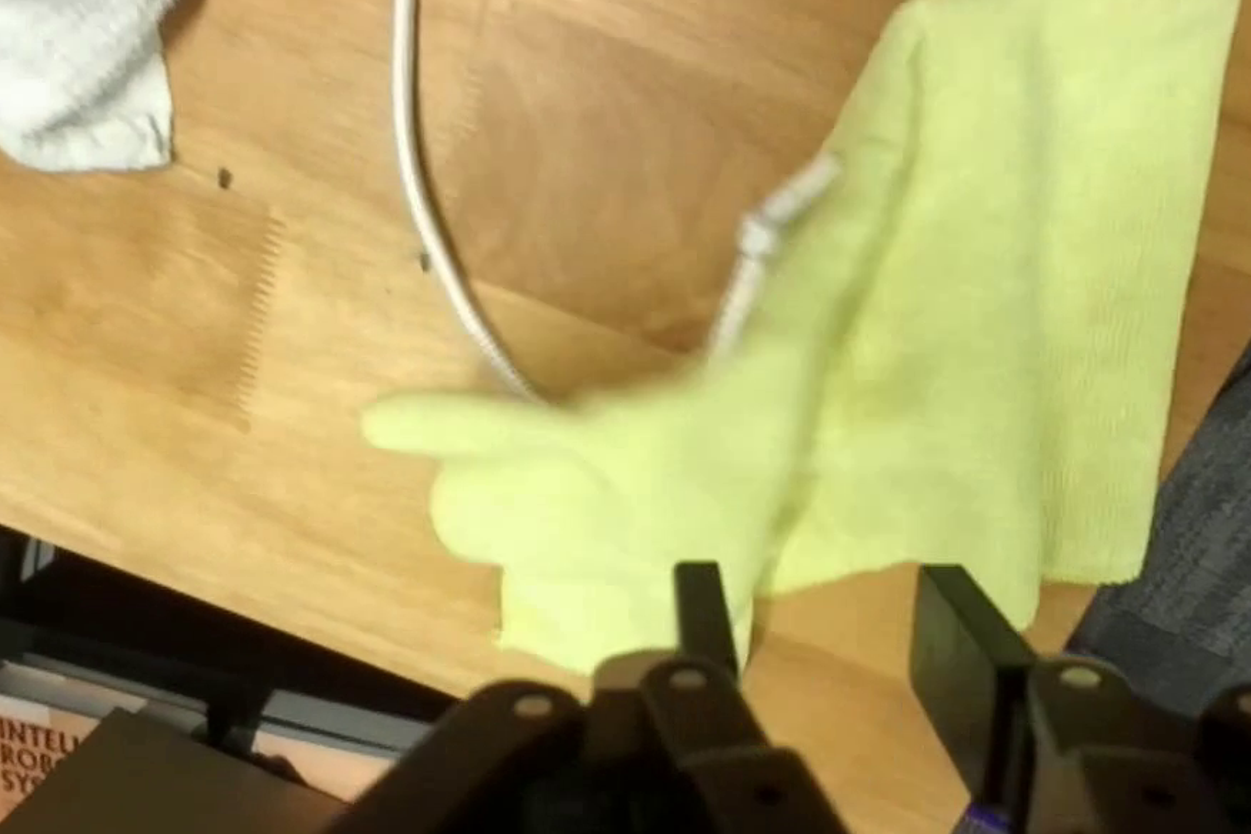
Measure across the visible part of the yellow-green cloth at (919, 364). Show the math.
Real size ≈ 25.5 cm
Opposite edges: (536, 653), (1212, 145)
Apparent size = √((1212 − 536)² + (653 − 145)²) = 846 px
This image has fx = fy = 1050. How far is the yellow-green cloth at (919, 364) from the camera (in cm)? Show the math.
Depth = focal length × real size / apparent size = 1050 × 25.5 / 846 = 31.6 cm
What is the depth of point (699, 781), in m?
0.099
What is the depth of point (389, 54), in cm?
30.0
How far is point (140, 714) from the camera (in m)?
0.844
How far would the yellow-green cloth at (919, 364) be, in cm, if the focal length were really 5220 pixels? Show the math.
Depth = focal length × real size / apparent size = 5220 × 25.5 / 846 = 157.3 cm
